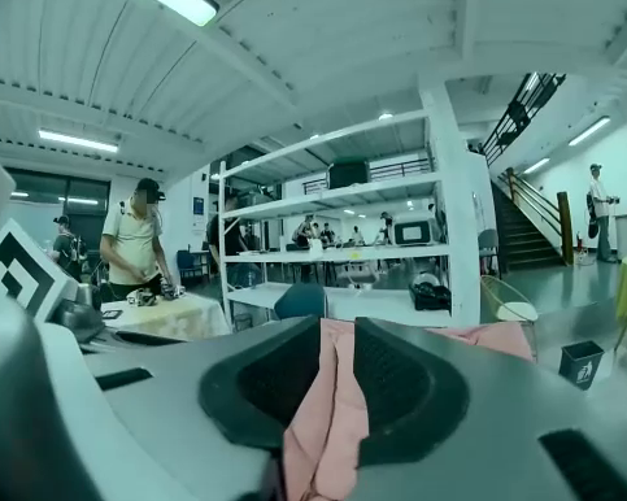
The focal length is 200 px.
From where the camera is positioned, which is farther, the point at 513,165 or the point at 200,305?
the point at 513,165

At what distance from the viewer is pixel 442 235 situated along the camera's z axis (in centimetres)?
114.2

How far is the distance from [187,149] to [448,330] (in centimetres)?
387.8

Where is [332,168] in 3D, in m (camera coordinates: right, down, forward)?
(0.125, -0.563, 1.256)

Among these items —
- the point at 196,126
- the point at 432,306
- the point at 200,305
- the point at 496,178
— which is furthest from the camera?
the point at 496,178

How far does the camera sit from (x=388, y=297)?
144.7cm

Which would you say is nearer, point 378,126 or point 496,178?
point 378,126

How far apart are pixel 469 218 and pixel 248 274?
2058 mm

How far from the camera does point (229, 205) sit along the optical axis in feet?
6.303

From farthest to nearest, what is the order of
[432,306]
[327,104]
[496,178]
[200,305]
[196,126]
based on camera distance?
[496,178] → [196,126] → [327,104] → [200,305] → [432,306]

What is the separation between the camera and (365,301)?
145.4 centimetres

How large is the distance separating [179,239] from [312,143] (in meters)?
4.168

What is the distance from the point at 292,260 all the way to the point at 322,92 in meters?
1.885

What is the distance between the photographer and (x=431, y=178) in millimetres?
924

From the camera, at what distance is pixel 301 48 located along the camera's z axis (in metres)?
1.261

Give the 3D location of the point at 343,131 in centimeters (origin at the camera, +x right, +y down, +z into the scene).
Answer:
(18.8, -80.6, 117.1)

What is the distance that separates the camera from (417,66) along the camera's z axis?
4.082ft

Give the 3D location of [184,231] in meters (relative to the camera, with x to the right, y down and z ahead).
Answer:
(-3.000, -0.368, 4.231)

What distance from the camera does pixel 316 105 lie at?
187.5 cm

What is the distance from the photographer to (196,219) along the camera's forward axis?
447.8 centimetres

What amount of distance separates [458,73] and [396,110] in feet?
3.373

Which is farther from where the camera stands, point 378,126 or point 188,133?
point 188,133

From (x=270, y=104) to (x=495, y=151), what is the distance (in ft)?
17.625
